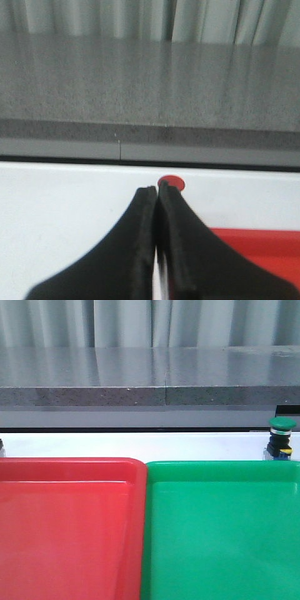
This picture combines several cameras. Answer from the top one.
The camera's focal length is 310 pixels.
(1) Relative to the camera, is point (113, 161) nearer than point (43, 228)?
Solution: No.
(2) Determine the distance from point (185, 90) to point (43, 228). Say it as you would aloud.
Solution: Three hundred ninety-six millimetres.
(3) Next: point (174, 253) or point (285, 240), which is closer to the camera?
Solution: Point (174, 253).
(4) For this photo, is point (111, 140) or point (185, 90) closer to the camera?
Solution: Point (111, 140).
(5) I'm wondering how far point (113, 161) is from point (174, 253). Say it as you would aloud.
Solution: Five hundred twenty millimetres.
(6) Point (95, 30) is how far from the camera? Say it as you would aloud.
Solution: One thousand sixty-eight millimetres.
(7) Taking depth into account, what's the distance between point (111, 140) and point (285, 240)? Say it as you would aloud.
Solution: Three hundred fourteen millimetres.
